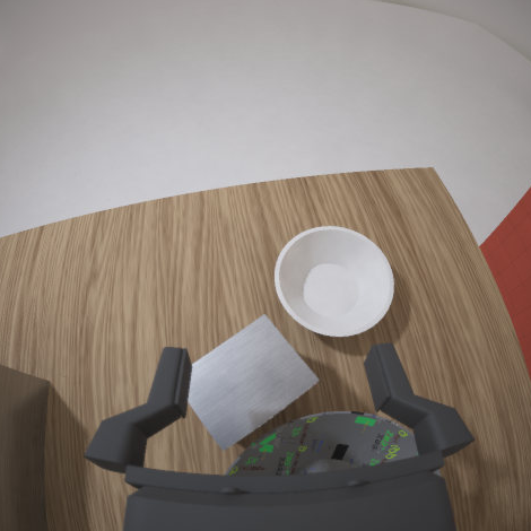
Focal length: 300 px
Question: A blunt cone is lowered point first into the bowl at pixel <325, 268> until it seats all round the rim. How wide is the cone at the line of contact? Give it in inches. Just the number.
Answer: 3.2

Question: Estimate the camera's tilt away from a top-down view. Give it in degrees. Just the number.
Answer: 29

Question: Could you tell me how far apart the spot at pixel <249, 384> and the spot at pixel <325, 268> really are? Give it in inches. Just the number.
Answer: 4.8

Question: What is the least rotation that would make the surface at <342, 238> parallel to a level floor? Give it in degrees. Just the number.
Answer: 53

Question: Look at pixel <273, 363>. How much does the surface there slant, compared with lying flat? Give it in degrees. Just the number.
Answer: 0

